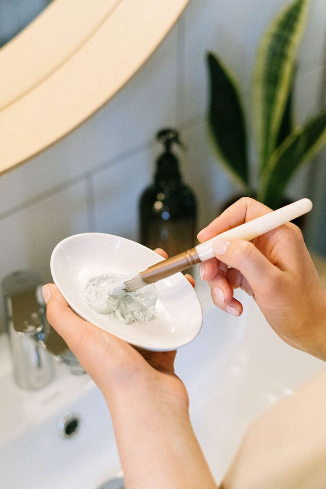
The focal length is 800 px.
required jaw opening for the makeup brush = 1.4 cm.
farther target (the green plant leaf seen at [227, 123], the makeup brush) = The green plant leaf.
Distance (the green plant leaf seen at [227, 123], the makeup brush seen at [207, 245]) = 35.6 cm.
